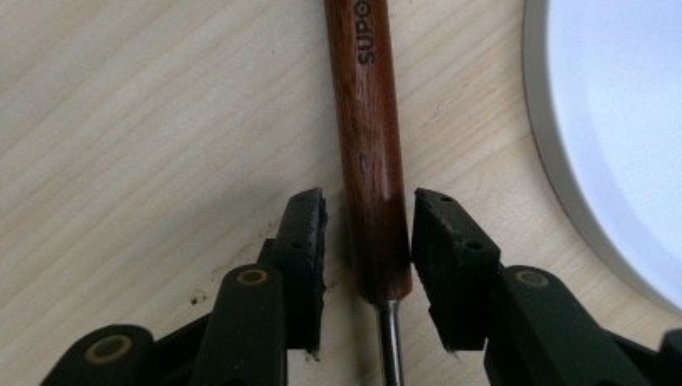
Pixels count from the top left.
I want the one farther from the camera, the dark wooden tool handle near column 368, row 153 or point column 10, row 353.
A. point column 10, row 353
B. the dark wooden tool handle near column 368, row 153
A

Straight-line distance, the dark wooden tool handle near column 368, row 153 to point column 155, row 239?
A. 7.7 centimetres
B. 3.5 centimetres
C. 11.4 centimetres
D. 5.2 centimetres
A

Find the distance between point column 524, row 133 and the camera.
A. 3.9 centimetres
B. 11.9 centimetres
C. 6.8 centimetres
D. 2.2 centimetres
B

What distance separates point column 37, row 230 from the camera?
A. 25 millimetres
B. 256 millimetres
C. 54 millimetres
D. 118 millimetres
D

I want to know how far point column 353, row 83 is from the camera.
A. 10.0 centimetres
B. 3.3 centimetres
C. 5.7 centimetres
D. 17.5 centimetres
A

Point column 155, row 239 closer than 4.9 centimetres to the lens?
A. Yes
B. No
B

